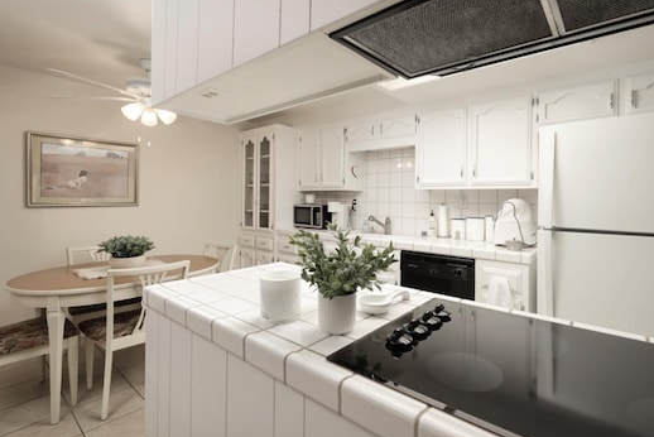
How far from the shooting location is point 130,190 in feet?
11.2

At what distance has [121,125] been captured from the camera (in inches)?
132

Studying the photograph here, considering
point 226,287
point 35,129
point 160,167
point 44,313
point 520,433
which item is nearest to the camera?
point 520,433

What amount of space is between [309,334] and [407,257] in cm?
177

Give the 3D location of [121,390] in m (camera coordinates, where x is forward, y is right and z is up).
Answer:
(2.32, -1.34, -1.13)

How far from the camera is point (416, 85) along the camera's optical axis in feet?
7.49

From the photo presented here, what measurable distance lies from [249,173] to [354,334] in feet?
11.6

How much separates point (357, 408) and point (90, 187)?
3488mm

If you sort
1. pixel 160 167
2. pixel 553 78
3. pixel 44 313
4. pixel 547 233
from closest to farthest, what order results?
pixel 547 233 → pixel 553 78 → pixel 44 313 → pixel 160 167

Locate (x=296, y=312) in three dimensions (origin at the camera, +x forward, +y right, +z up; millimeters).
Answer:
(961, -83, -268)

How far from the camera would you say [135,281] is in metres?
2.17

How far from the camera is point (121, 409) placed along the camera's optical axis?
6.96 ft

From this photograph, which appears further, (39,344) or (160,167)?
(160,167)

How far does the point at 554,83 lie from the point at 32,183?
410 cm

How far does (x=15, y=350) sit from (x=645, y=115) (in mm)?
3493

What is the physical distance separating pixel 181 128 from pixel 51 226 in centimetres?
150

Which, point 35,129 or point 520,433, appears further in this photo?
point 35,129

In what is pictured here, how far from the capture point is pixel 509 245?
2130 mm

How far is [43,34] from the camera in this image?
88.6 inches

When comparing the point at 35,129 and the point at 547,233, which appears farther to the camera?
the point at 35,129

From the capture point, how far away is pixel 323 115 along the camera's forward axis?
374cm

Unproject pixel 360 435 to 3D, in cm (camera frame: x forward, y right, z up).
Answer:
(62, 7, -40)

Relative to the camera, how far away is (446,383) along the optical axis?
62cm
